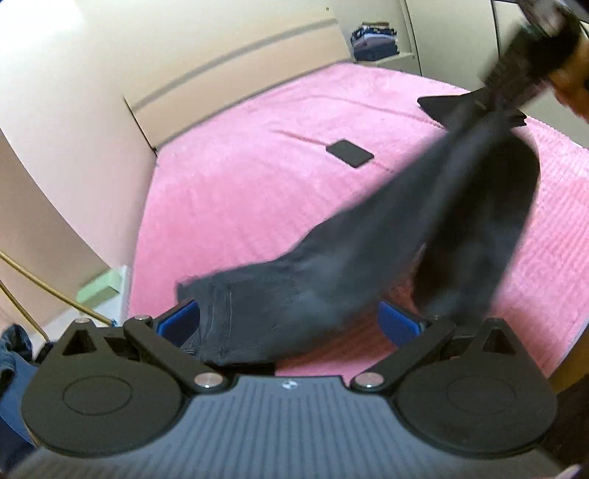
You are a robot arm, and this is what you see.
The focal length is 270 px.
Input: Say the depth of pixel 225,275. A rough figure will do.
Output: 545 millimeters
Input: Camera-to-pixel 306,183 range? A rough figure will do.
Output: 723 millimeters
Input: Would you say pixel 196,81 is behind pixel 431,345, depth-wise, from the camera's view? Answer yes or no.
Output: Yes
Input: For this image, determine the depth of pixel 401,36. A rough figure will do.
Output: 1622 millimeters
Input: Tell me the distance between the camera and pixel 300,119. A rough figure will do.
Output: 1052 millimeters
Input: How much distance lies between pixel 401,36 and pixel 196,81, point to point? A rough figure will do.
Output: 1613 millimeters
Input: How far off is pixel 155,148 from whoever took this picture? A rough figure will do.
Output: 1520 millimeters
Input: How far off is pixel 306,183 from pixel 225,275? A rough figure will do.
Output: 334 millimeters
